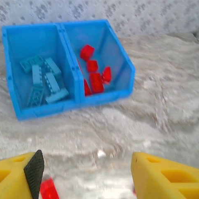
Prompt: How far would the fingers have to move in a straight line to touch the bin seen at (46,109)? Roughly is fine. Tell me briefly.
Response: It's 0.31 metres.

